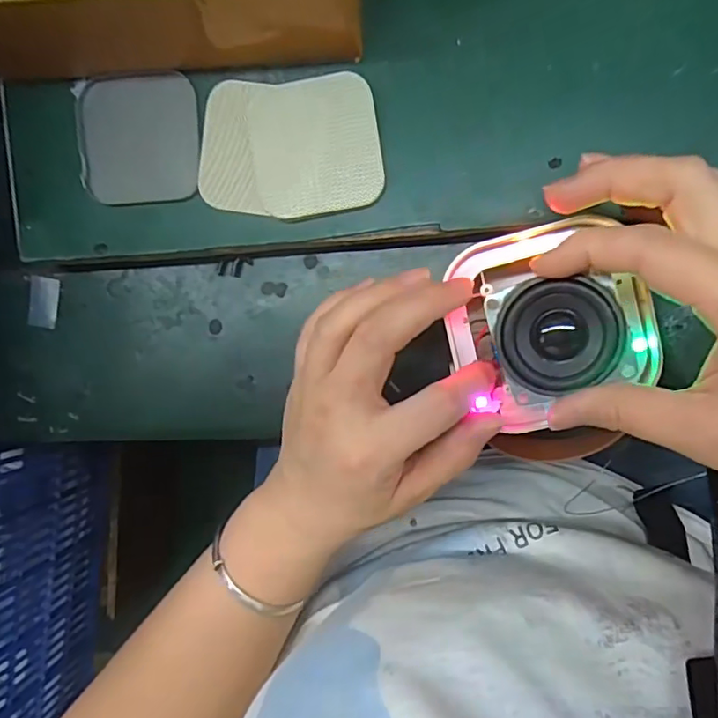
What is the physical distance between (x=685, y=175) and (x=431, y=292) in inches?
3.97

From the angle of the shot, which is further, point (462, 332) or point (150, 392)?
point (150, 392)

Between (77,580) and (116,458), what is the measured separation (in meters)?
0.197

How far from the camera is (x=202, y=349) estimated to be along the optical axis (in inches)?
13.11

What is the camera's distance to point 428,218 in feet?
0.944

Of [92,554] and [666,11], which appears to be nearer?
[666,11]

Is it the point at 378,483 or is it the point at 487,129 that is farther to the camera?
the point at 487,129

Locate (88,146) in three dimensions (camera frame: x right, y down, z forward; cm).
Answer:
(-14.6, -11.4, 31.1)

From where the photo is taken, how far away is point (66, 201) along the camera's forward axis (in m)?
0.314

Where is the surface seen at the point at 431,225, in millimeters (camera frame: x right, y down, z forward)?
(37, -69, 288)

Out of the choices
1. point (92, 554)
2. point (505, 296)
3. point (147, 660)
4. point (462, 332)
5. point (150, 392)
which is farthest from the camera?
point (92, 554)

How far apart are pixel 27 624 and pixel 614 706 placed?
84.5 cm

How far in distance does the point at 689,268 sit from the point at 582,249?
1.46 inches

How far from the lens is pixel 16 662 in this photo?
0.758 meters

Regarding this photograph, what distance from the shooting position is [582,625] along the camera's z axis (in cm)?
21.5

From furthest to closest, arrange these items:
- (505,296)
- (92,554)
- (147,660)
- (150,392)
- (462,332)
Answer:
(92,554), (150,392), (147,660), (462,332), (505,296)

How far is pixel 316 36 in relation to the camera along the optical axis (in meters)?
0.284

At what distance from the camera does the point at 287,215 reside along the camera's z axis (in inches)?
11.43

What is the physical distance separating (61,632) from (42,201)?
0.775m

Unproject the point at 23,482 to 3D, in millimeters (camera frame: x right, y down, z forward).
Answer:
(-457, 169, 763)

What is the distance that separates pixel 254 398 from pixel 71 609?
75.0 centimetres

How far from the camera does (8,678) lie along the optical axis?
0.744m

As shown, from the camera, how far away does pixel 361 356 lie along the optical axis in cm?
23.0
